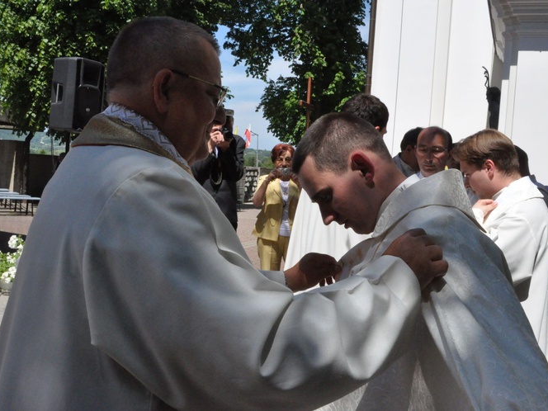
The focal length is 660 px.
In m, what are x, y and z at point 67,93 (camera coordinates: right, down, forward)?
(-2.81, -1.52, 8.87)

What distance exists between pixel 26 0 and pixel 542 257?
67.8 ft

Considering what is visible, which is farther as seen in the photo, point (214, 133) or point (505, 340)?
point (214, 133)

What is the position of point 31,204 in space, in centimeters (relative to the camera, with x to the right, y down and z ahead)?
(-760, -4, 2045)

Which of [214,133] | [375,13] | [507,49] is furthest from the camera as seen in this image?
[375,13]

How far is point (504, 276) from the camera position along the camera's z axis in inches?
65.1

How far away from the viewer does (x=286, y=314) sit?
1314mm

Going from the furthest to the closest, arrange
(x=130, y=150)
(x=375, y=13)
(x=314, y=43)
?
(x=314, y=43)
(x=375, y=13)
(x=130, y=150)

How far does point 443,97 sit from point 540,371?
9128 mm

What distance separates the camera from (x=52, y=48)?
67.6 ft

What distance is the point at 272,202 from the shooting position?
7.06 m

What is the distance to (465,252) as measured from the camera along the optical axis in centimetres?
161

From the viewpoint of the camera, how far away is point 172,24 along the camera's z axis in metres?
1.60

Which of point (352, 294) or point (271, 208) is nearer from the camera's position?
point (352, 294)

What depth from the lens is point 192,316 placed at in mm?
1233

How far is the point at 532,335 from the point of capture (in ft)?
5.15

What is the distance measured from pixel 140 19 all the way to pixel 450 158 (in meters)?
3.75

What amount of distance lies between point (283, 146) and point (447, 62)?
441 cm

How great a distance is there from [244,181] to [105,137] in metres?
27.2

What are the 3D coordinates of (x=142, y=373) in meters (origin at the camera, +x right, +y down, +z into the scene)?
(-0.25, 0.32, 1.26)

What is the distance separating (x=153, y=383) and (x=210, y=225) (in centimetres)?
33

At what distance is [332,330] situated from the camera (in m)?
1.32

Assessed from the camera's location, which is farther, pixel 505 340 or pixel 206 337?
pixel 505 340
